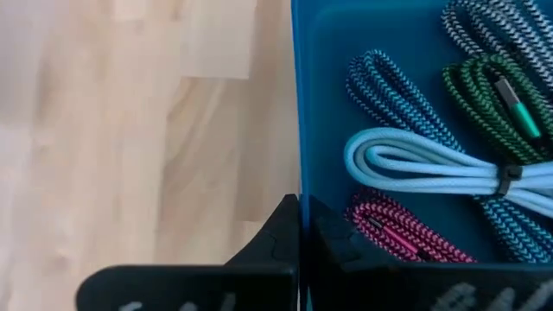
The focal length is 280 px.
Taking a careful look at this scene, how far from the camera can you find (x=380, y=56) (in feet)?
0.467

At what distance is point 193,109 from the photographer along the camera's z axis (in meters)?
0.163

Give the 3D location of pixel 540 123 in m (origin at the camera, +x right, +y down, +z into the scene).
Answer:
(0.119, -0.015, 0.124)

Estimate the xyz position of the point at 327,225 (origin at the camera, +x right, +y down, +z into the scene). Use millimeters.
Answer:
(14, 19, 77)

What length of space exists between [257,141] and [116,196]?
0.302 ft

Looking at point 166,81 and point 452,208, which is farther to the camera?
point 166,81

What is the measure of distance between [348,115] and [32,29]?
212mm

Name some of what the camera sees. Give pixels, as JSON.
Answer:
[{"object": "green cable", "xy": [492, 95]}, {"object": "teal cable", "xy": [390, 86]}, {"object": "pale cable", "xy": [424, 164]}, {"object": "pink cable", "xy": [406, 229]}, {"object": "grey-white cable", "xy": [492, 25]}]

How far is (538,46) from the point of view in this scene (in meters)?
0.126

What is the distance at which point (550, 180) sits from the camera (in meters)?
0.118

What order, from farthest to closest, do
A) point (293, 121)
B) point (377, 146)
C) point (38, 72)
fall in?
point (38, 72)
point (293, 121)
point (377, 146)

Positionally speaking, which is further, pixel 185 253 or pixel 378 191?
pixel 185 253

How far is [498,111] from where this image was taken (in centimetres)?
12.9

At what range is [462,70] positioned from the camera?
0.133m

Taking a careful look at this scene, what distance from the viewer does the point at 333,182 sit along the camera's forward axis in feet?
0.466

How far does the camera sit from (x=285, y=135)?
15.4cm

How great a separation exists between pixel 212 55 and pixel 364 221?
0.124 meters

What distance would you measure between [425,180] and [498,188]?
3.1cm
